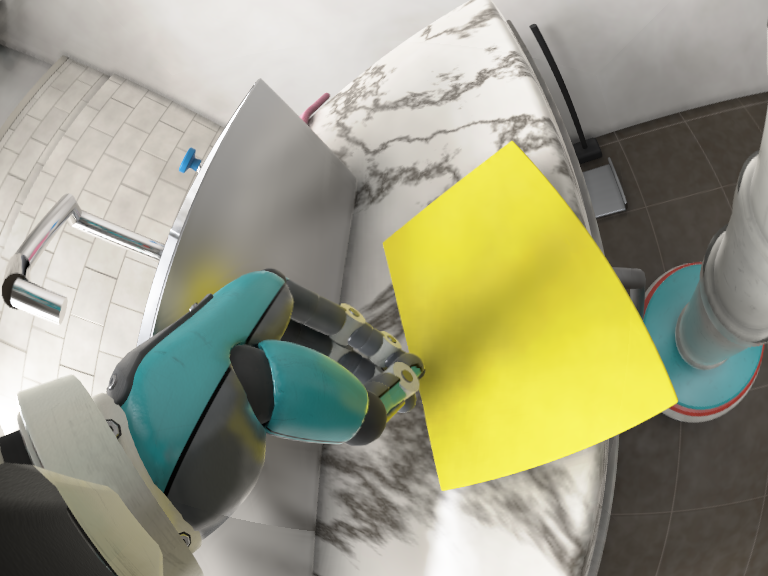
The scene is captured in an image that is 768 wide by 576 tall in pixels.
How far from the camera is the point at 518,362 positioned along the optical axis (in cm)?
10.1

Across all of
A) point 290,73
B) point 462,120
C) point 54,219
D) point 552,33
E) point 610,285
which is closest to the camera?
point 610,285

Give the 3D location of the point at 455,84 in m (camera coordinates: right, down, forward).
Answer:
(0.062, -0.178, 0.230)

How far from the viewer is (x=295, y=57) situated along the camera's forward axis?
772mm

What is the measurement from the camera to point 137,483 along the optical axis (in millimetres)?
25

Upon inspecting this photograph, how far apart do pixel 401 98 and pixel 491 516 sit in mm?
350

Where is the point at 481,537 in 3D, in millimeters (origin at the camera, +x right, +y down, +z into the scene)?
(45, 116, 109)

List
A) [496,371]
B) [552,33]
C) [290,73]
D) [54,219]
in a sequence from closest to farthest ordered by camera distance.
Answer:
[496,371] < [54,219] < [552,33] < [290,73]

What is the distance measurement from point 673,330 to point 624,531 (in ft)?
1.844

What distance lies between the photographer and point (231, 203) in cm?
16.9

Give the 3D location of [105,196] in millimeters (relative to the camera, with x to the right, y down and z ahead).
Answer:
(-890, -292, 694)

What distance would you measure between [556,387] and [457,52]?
31.0 cm

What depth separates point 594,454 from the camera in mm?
94

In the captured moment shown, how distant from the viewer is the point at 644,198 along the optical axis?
28.95 inches

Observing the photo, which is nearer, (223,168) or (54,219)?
(223,168)

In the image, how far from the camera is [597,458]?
0.093 meters

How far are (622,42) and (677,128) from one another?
0.392 meters

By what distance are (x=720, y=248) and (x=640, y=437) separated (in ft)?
2.106

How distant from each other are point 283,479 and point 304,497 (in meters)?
0.025

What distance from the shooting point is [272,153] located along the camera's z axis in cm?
19.8

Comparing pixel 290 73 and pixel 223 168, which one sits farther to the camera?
pixel 290 73

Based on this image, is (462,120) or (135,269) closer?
(462,120)

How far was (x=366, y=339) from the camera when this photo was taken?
104mm
